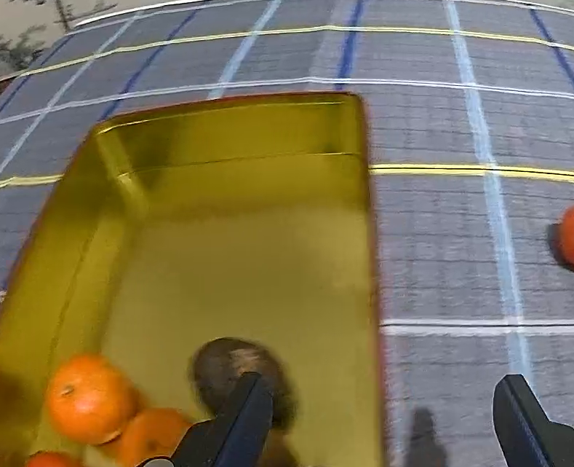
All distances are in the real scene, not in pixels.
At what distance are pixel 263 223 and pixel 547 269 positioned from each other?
0.159 meters

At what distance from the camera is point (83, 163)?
0.841ft

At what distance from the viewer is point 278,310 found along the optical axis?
0.710 feet

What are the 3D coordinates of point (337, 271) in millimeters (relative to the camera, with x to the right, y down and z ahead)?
(26, 19, 226)

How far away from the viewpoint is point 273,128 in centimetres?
27.1

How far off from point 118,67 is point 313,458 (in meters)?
0.433

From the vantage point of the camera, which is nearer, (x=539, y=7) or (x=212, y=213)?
(x=212, y=213)

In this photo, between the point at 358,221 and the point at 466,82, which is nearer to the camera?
the point at 358,221

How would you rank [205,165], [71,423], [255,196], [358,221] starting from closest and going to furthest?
1. [71,423]
2. [358,221]
3. [255,196]
4. [205,165]

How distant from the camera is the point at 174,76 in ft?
1.306

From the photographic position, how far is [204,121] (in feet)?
0.892

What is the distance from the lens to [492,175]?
0.838 ft

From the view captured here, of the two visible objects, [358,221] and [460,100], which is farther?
[460,100]

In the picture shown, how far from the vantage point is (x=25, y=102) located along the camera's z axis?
0.442 m

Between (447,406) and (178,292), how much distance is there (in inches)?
5.75

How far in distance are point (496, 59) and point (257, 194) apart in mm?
259

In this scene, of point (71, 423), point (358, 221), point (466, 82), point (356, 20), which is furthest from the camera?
point (356, 20)

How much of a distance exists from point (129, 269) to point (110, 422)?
0.324ft

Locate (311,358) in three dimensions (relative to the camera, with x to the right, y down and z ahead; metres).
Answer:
(0.010, 0.057, 0.197)

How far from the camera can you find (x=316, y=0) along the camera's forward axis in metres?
0.486

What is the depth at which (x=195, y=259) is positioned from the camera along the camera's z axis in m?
0.246

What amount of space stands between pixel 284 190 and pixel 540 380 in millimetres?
177

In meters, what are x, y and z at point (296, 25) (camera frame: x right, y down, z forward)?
(0.002, -0.221, 0.440)
